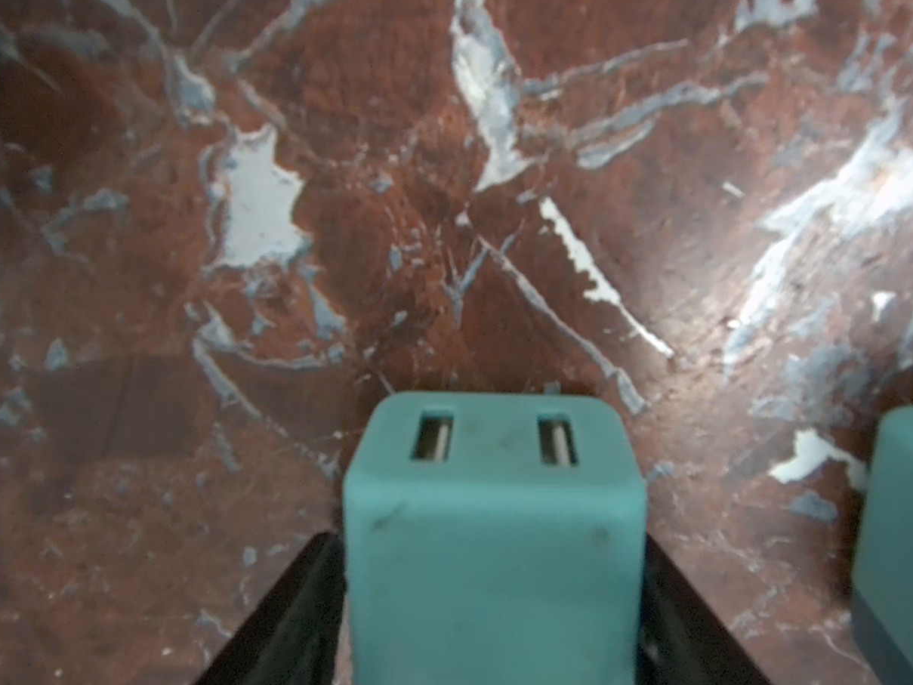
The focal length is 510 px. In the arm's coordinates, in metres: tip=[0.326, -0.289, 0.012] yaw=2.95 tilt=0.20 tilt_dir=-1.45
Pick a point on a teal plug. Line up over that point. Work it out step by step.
Teal plug: pixel (492, 576)
Going straight down, the gripper lands at: (480, 566)
Gap right in the image ≈ 0.003 m
Gap up in the image ≈ 0.022 m
Image right, in the arm's axes = (cos(yaw), sin(yaw)) = (cos(2.95), sin(2.95)) = (-0.982, 0.190)
Image up, in the arm's axes = (-sin(yaw), cos(yaw)) = (-0.190, -0.982)
Move = gap right · image right + gap up · image up = 0.003 · (-0.982, 0.190) + 0.022 · (-0.190, -0.982) = (-0.007, -0.021) m
Target = tip + move = (0.326, -0.289) + (-0.007, -0.021) = (0.319, -0.310) m
Length of the move = √((-0.007)² + (-0.021)²) = 0.022 m
Lined up already (within 0.02 m)? 0.022 ≥ 0.02, so no
